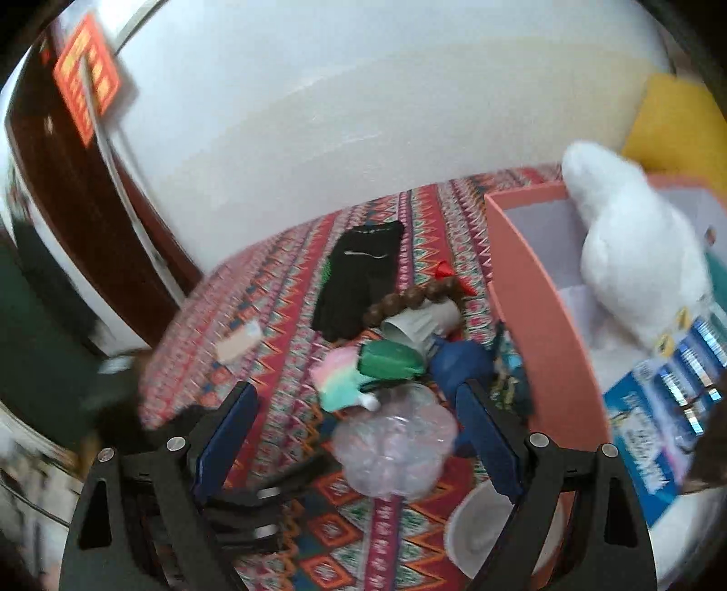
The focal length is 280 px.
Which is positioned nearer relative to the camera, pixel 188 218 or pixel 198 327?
pixel 198 327

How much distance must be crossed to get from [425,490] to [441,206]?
0.437 meters

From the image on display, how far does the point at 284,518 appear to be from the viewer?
20.1 centimetres

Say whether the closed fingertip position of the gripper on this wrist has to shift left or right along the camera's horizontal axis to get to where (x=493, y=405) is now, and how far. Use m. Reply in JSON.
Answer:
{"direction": "right", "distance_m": 0.045}

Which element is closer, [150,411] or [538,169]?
[150,411]

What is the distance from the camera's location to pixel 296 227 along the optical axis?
2.155ft

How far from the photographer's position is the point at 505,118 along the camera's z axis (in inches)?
17.68

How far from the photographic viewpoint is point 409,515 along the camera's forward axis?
173mm

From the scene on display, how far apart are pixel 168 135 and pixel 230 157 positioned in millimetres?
239

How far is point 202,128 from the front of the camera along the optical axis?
54.9cm

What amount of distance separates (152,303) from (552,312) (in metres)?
1.993

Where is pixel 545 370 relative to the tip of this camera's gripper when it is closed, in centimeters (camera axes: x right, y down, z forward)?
(11.0, 0.0, 0.9)

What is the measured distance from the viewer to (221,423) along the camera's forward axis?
77mm

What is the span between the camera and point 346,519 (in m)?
0.186

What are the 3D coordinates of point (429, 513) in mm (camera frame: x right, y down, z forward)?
(54, 156, 169)

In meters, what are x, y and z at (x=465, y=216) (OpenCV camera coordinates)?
(0.171, -0.149, 0.413)

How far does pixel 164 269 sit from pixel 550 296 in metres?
1.008

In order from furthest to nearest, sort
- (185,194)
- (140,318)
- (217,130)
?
(140,318), (185,194), (217,130)

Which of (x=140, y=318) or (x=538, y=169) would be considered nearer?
(x=538, y=169)

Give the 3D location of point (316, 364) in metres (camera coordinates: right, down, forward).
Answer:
(-0.049, 0.065, 0.321)

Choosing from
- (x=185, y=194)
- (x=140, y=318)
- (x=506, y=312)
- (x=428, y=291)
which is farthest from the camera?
(x=140, y=318)

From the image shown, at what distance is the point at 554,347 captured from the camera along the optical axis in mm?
122

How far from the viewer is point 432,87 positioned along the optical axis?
43.8cm

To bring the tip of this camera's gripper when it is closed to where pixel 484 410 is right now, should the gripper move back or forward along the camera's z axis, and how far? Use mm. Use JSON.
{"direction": "back", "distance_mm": 45}

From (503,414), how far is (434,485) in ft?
0.480

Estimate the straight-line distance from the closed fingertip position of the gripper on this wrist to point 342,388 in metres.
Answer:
0.128

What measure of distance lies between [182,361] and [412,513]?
0.469 m
